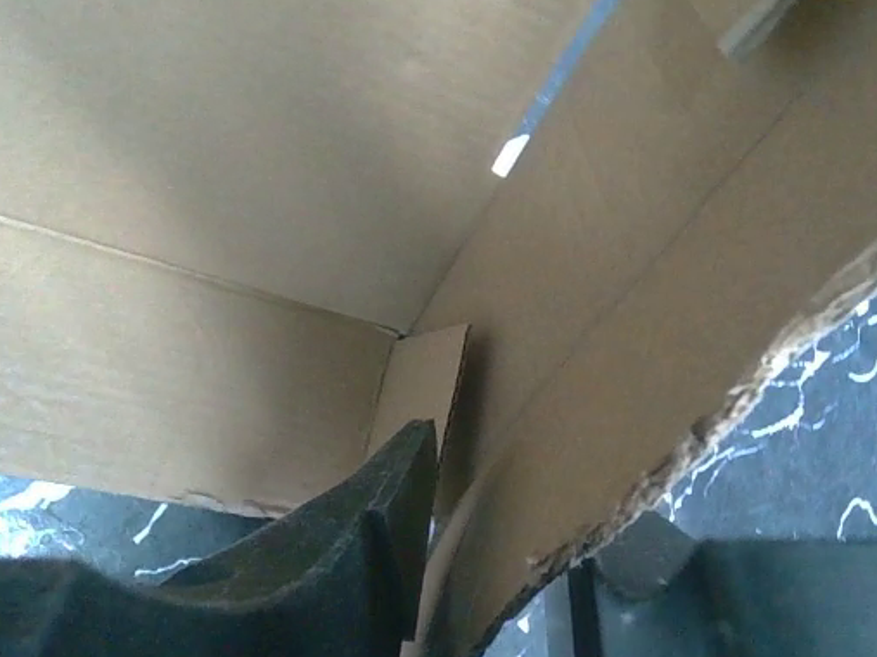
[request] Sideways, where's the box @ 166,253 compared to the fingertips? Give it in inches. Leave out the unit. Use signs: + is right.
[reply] -3.2
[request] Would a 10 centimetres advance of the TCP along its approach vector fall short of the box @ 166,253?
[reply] No
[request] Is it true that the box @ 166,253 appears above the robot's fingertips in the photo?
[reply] Yes
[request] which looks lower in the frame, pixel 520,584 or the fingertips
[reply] Pixel 520,584
